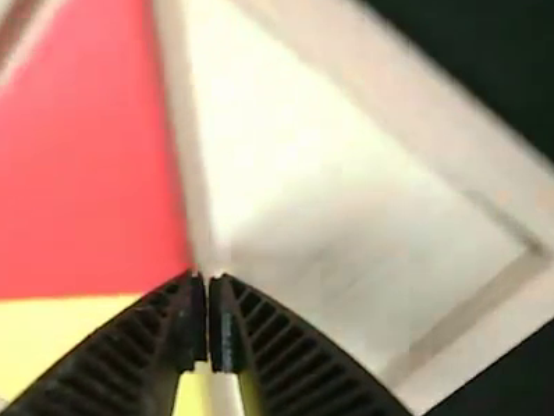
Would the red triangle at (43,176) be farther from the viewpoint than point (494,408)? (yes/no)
No
